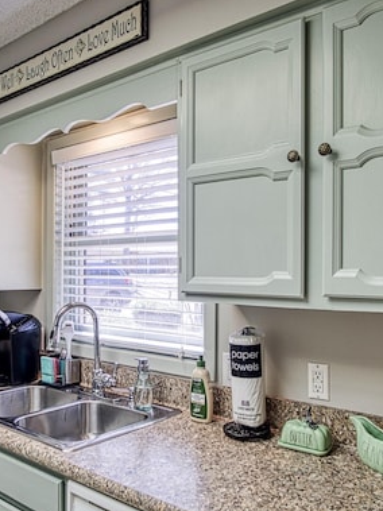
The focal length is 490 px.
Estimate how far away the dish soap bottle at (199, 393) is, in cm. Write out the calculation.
Opposite edges: (201, 356), (201, 422)
Real size ≈ 23.2 cm
Apparent size = 422 - 356 = 66 px
Depth = focal length × real size / apparent size = 490 × 23.2 / 66 = 172.2 cm
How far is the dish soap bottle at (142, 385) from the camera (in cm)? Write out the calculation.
Opposite edges: (143, 357), (141, 411)
Real size ≈ 20.5 cm
Apparent size = √((143 - 141)² + (411 - 357)²) = 54 px
Depth = focal length × real size / apparent size = 490 × 20.5 / 54 = 186.0 cm
